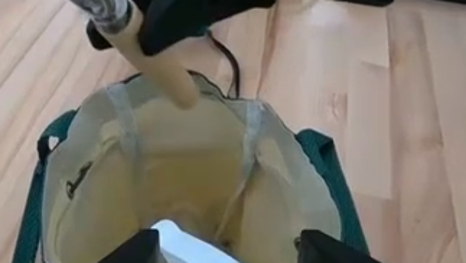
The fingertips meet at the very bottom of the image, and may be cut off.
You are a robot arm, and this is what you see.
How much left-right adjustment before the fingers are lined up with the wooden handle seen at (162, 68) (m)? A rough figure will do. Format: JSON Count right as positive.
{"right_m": -0.02}
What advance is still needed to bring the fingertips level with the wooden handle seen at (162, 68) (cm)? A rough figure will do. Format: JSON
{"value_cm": 10}
